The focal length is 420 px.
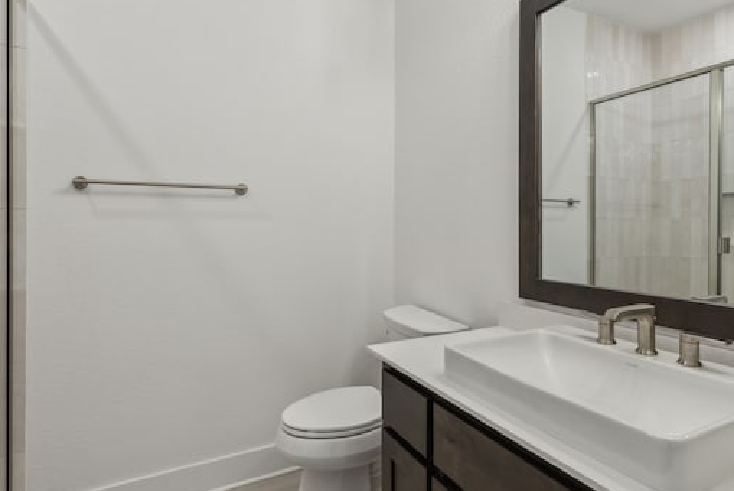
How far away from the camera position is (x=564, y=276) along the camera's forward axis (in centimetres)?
126

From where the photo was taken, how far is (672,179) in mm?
996

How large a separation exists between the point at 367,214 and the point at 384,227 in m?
0.12

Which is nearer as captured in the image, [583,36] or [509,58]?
[583,36]

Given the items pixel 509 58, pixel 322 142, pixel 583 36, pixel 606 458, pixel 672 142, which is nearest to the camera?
pixel 606 458

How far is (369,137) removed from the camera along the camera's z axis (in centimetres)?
213

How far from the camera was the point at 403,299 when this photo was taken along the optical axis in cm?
214

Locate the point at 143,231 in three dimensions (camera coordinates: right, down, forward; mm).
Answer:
(-882, -57, 1723)

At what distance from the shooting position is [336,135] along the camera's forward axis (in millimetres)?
2054

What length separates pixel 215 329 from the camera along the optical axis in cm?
186

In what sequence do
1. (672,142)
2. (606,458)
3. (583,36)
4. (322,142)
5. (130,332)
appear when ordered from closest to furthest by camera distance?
(606,458)
(672,142)
(583,36)
(130,332)
(322,142)

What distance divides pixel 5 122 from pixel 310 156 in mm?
1082

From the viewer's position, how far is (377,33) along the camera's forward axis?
213cm

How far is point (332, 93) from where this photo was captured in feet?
6.66

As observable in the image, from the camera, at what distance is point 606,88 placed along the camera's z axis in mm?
1145

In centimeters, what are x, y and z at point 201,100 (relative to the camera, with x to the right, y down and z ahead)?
(-69, -60, 177)

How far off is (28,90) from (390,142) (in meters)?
1.47

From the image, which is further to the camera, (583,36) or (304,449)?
(304,449)

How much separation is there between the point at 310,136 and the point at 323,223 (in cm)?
41

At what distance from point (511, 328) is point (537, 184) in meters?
0.49

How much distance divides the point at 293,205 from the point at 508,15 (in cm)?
117

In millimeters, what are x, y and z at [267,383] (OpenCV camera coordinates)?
(-447, 622, 1969)
